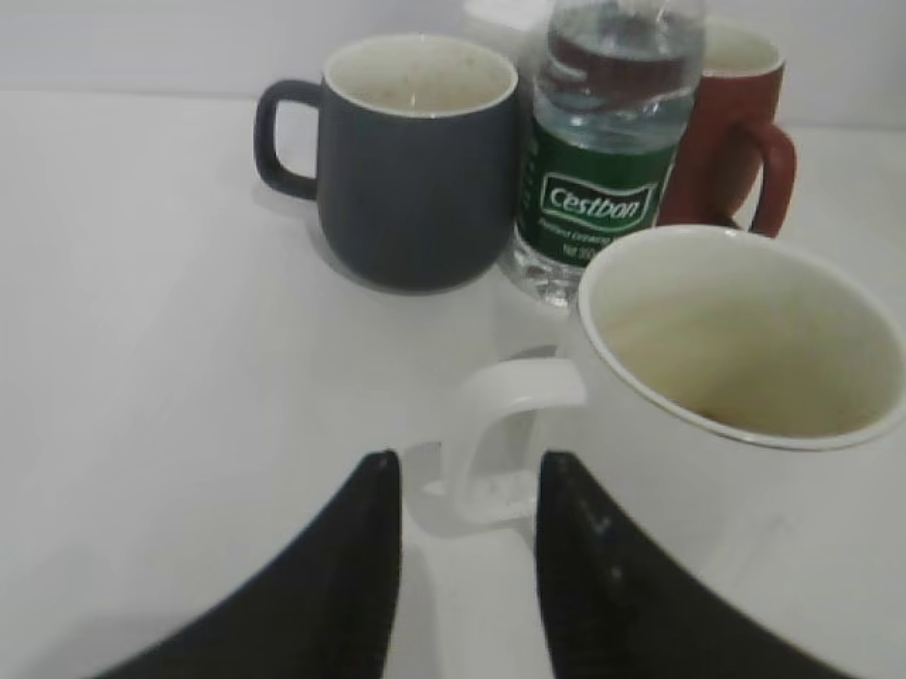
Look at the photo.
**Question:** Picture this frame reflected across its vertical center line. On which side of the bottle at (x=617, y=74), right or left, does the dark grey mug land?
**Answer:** right

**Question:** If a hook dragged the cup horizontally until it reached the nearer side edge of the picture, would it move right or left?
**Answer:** right

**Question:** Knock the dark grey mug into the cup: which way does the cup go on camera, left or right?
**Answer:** right

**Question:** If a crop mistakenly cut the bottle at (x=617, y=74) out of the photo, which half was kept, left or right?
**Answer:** left

